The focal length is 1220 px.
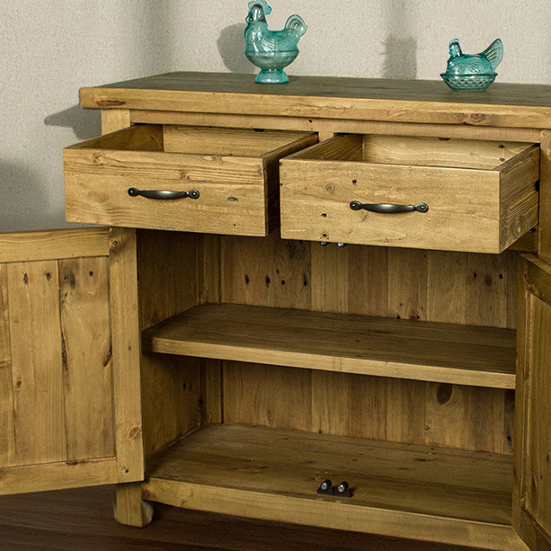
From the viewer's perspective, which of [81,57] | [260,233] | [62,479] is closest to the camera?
[260,233]

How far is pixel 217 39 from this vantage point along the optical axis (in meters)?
2.90

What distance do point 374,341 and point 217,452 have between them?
18.7 inches

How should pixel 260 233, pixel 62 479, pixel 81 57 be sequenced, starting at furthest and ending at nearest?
1. pixel 81 57
2. pixel 62 479
3. pixel 260 233

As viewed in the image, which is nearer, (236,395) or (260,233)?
(260,233)

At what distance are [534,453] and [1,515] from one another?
1.26 meters

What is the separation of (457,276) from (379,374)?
0.38m

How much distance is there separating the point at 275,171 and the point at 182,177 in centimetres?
17

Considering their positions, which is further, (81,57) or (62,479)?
(81,57)

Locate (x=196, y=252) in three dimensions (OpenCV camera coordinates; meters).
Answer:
(-0.19, -0.05, 2.89)

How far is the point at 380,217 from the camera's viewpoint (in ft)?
6.88

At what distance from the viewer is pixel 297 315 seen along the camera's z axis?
2.79 metres

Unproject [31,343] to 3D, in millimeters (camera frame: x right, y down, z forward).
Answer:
(-486, 137, 2463)

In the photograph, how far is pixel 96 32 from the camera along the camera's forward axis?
3021 millimetres

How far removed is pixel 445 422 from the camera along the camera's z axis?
2753mm

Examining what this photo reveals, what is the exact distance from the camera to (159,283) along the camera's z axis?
271 centimetres

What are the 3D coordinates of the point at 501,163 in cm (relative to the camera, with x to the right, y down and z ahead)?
(44, -22, 237)

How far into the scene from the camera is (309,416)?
9.47 ft

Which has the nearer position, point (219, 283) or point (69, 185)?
point (69, 185)

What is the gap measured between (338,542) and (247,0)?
125 centimetres

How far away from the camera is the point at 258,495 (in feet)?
8.35

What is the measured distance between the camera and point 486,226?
2.03m

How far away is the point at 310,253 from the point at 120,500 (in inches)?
27.5
